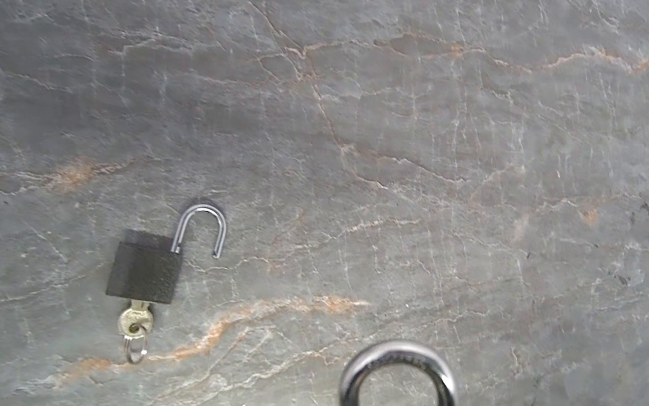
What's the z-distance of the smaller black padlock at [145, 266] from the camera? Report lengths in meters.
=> 0.236 m
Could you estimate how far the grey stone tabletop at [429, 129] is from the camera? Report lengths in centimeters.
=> 29.6 cm
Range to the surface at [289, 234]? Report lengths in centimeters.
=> 26.5 cm
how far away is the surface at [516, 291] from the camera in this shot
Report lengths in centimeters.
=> 29.1 cm
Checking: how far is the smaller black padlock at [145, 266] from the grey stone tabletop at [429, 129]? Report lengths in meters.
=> 0.209 m
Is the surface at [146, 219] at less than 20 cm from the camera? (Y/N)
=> N
